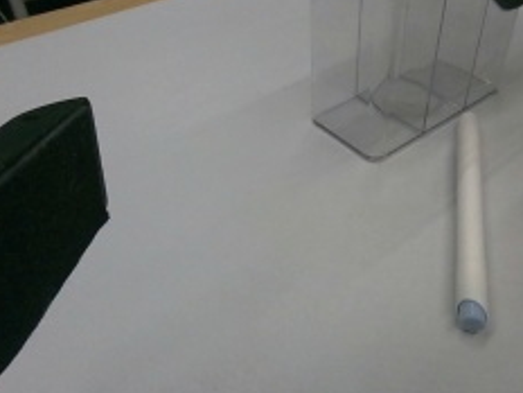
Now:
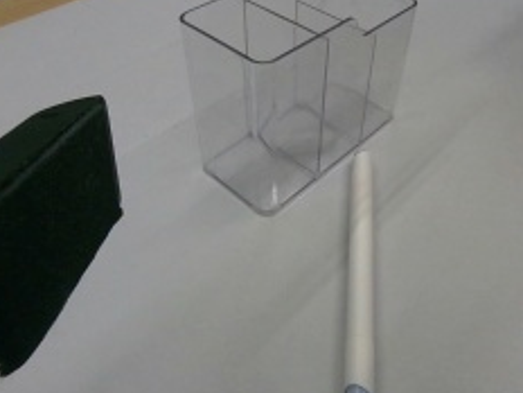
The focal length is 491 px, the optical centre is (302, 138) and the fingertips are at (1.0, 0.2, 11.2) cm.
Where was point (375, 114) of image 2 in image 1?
[479, 86]
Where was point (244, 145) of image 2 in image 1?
[352, 105]
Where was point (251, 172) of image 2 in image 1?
[359, 126]
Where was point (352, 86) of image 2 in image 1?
[458, 64]
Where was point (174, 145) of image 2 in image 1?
[284, 102]
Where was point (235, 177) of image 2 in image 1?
[344, 129]
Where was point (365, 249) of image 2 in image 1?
[474, 190]
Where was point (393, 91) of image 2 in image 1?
[497, 70]
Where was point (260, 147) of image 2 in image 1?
[368, 107]
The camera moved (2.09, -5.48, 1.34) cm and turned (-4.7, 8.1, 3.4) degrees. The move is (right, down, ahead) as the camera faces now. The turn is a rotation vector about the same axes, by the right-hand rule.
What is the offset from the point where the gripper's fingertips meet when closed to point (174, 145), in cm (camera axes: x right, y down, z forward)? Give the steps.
In image 1: (284, 102)
Lens distortion: small
Without the rotation = (284, 102) rotated by (4.7, -8.1, -3.4) degrees = (210, 63)
Disparity in y = 63 - 145 = -82 px
Pixels from centre = 63 - 138 = -75 px
Depth = (focal length * move down - pixels from centre * move ahead) / disparity = (491 * (-5.48) - (-75) * 1.34) / (-82) = (-2690.68 - (-100.5)) / (-82) = -2590.18 / (-82) = 31.6 cm
Right of the camera = (x - centre x) * depth / focal length = (174 - 302) * 31.6 / 491 = -8.2 cm
Down from the camera = (y - centre y) * depth / focal length = (145 - 138) * 31.6 / 491 = 0.5 cm
From the fingertips = (right, down, depth) - fingertips = (-8.2, 0.5, 31.6) - (1.0, 0.2, 11.2) = (-9.2, 0.3, 20.4) cm
Would closing now pinch that exact spot? no
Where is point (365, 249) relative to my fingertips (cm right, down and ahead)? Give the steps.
In image 1: (474, 190)
Lens distortion: small
Without the rotation = (474, 190) rotated by (4.7, -8.1, -3.4) degrees = (400, 140)
Disparity in y = 140 - 249 = -109 px
Pixels from centre = 140 - 138 = 2 px
Depth = (focal length * move down - pixels from centre * move ahead) / disparity = (491 * (-5.48) - 2 * 1.34) / (-109) = (-2690.68 - 2.68) / (-109) = -2693.36 / (-109) = 24.7 cm
Right of the camera = (x - centre x) * depth / focal length = (365 - 302) * 24.7 / 491 = 3.2 cm
Down from the camera = (y - centre y) * depth / focal length = (249 - 138) * 24.7 / 491 = 5.6 cm
From the fingertips = (right, down, depth) - fingertips = (3.2, 5.6, 24.7) - (1.0, 0.2, 11.2) = (2.2, 5.4, 13.5) cm
Would closing now pinch that exact spot? no
